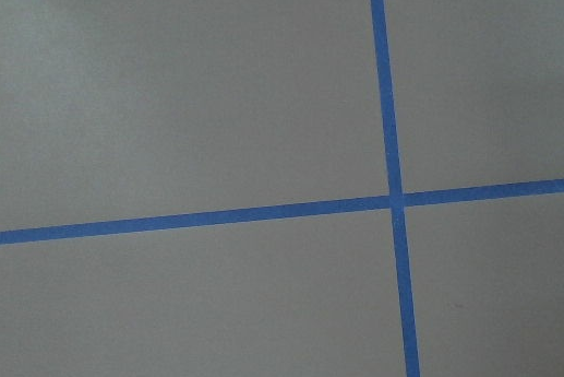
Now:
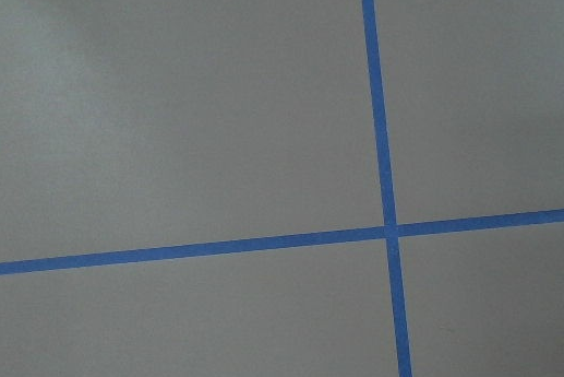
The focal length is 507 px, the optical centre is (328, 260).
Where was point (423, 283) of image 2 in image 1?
[430, 256]
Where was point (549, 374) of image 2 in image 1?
[561, 351]
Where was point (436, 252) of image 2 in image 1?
[444, 223]
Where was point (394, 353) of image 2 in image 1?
[398, 329]
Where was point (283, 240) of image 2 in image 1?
[281, 210]
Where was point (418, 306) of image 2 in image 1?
[424, 280]
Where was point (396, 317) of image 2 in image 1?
[401, 291]
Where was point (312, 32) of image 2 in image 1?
out of view
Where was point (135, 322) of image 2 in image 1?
[126, 297]
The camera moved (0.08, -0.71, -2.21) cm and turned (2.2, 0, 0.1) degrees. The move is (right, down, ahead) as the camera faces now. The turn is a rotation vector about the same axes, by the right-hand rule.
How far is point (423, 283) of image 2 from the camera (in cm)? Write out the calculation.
Same point in image 1: (430, 256)
Lens distortion: small
With the camera's turn undone = (430, 256) rotated by (-2.2, 0, -0.1) degrees = (430, 275)
Parallax in y = 275 - 283 = -8 px, too small to triangulate
Estimated depth ≈ 40.4 cm
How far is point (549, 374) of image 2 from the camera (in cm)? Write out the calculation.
Same point in image 1: (561, 351)
Lens distortion: small
With the camera's turn undone = (561, 351) rotated by (-2.2, 0, -0.1) degrees = (563, 371)
Parallax in x = 563 - 549 = 14 px
Pixels from centre = 563 - 328 = 235 px
Depth = (focal length * move right - pixels from centre * move ahead) / parallax = (507 * 0.08 - 235 * (-2.21)) / 14 = (40.56 - (-519.35)) / 14 = 559.91 / 14 = 40.0 cm
